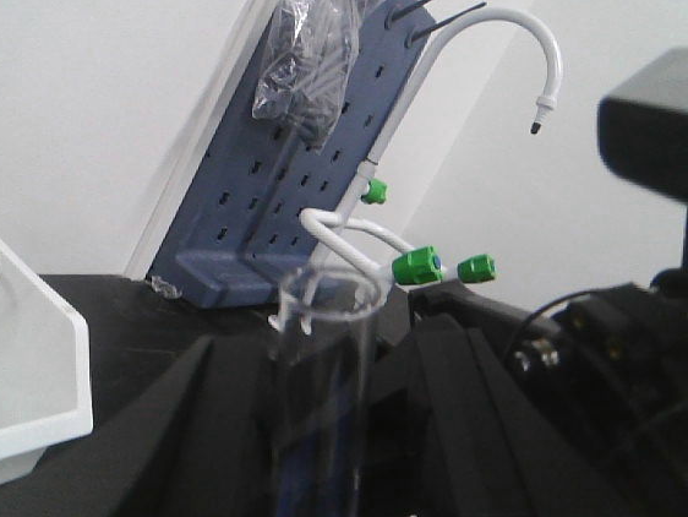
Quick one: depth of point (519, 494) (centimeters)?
7.7 cm
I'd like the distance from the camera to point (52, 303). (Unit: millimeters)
437 mm
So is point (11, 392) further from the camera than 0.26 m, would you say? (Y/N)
Y
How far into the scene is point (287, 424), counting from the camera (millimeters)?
99 mm
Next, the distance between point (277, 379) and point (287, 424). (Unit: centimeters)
0.7 cm
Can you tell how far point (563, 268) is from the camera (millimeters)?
1303 mm
